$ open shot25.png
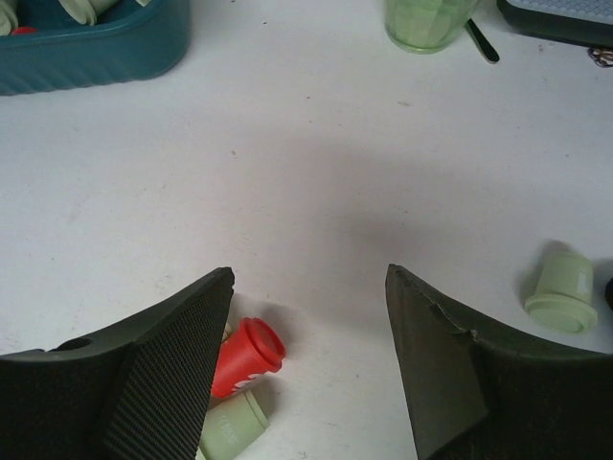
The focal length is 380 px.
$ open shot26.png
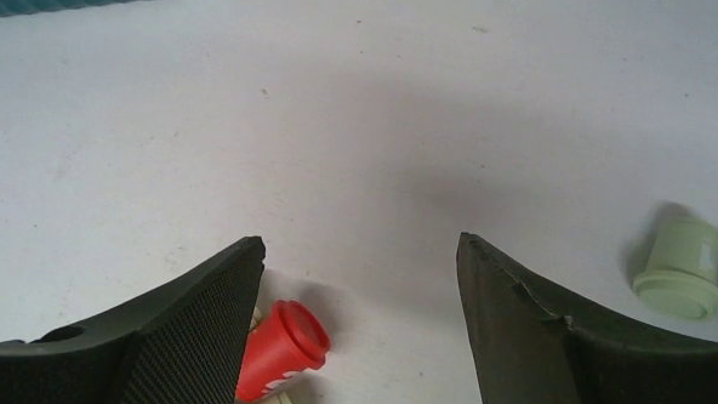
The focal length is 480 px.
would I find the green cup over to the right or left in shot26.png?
right

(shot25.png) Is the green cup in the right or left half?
right

